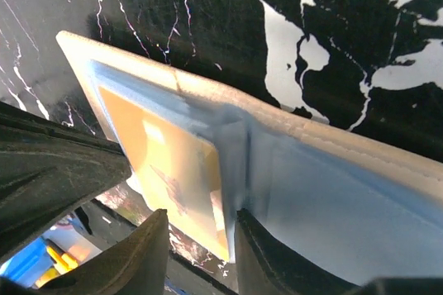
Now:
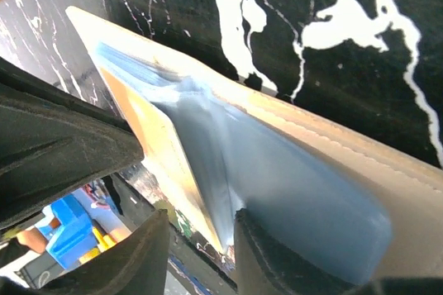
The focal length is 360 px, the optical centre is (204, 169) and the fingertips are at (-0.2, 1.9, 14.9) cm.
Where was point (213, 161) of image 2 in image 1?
[246, 182]
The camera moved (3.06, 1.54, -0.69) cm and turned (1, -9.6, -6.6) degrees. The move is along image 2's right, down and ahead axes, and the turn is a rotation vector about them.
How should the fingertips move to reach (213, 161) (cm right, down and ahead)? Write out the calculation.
Same point in image 1: (246, 182)
Lens distortion: small
With the camera's turn undone = (246, 182) rotated by (-1, 9.6, 6.6) degrees = (307, 197)
Parallax in x = 307 − 213 = 94 px
Pixels from centre = 307 − 204 = 103 px
Depth = (focal length × move right − pixels from centre × move ahead) / parallax = (360 × 3.06 − 103 × (-0.69)) / 94 = (1101.6 − (-71.07)) / 94 = 1172.67 / 94 = 12.5 cm
Right of the camera = (x − centre x) × depth / focal length = (213 − 204) × 12.5 / 360 = 0.3 cm
Down from the camera = (y − centre y) × depth / focal length = (161 − 169) × 12.5 / 360 = -0.3 cm
Offset = (right, down, depth) − fingertips = (0.3, -0.3, 12.5) − (-0.2, 1.9, 14.9) = (0.5, -2.2, -2.4) cm
Between the fingers? no
